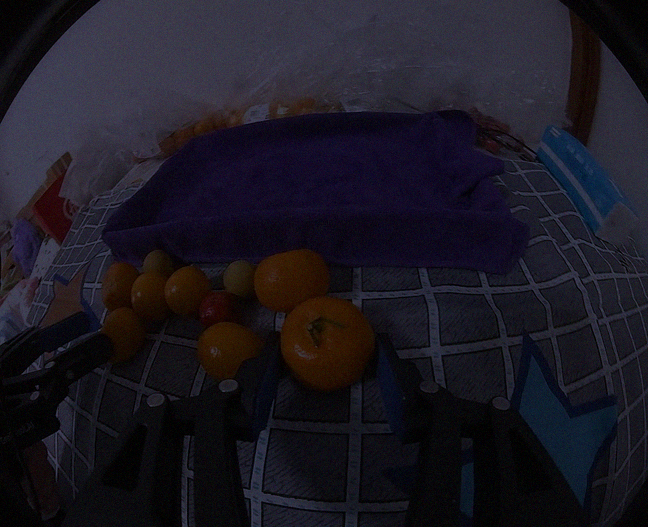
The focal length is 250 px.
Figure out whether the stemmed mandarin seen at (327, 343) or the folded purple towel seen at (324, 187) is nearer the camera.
The stemmed mandarin

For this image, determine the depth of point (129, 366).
5 inches

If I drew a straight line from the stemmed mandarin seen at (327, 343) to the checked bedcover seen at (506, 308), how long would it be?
5 inches

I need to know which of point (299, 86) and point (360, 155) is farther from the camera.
Point (299, 86)

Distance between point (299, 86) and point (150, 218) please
12 inches

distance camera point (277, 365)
4 inches

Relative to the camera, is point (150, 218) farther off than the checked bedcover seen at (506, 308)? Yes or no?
Yes

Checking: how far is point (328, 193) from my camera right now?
8 inches

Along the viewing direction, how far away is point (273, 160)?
10 inches

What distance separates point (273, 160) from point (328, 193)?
4 inches

